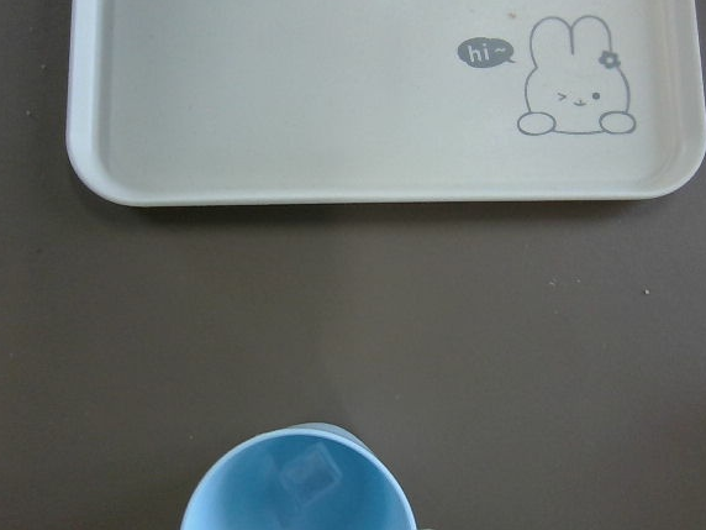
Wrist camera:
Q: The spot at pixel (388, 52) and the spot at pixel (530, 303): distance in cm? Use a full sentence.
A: The real-world distance between the spot at pixel (388, 52) and the spot at pixel (530, 303) is approximately 14.4cm.
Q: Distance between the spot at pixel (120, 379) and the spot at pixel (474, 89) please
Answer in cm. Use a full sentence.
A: The distance separating the spot at pixel (120, 379) and the spot at pixel (474, 89) is roughly 22.2cm.
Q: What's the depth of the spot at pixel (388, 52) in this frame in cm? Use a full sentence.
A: Along the camera's viewing axis, the spot at pixel (388, 52) is 28.9cm out.
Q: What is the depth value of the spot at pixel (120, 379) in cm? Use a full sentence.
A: The image puts the spot at pixel (120, 379) at a depth of 27.0cm.
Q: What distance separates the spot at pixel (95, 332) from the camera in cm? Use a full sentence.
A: The camera sees the spot at pixel (95, 332) at a depth of 27.3cm.
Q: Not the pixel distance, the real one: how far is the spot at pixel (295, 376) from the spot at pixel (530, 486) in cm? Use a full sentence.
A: A string stretched from the spot at pixel (295, 376) to the spot at pixel (530, 486) would measure 12.1cm.
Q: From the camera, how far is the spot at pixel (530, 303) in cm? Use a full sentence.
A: The distance from the camera to the spot at pixel (530, 303) is 27.5cm.
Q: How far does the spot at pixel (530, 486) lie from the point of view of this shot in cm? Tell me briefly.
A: The spot at pixel (530, 486) is at a depth of 26.4cm.
